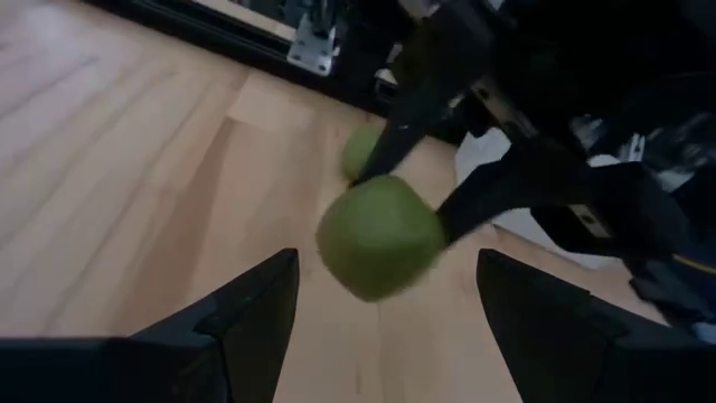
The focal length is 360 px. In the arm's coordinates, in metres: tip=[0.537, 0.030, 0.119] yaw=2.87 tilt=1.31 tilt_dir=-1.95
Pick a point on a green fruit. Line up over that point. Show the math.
Green fruit: at (364, 139)
Spot straight below the gripper: below the picture
Gap right in the picture: about 0.014 m
Gap up in the picture: about 0.213 m
Picture right, in the arm's axes = (cos(yaw), sin(yaw)) = (cos(2.87), sin(2.87)) = (-0.963, 0.268)
Picture up, in the arm's axes = (-sin(yaw), cos(yaw)) = (-0.268, -0.963)
Move = gap right * picture right + gap up * picture up = 0.014 * (-0.963, 0.268) + 0.213 * (-0.268, -0.963) = (-0.071, -0.201) m
Goal = tip + move = (0.537, 0.030) + (-0.071, -0.201) = (0.466, -0.171) m
Distance to move = sqrt((-0.071)^2 + (-0.201)^2) = 0.213 m
Lined up already (within 0.02 m)? 0.213 >= 0.02, so no
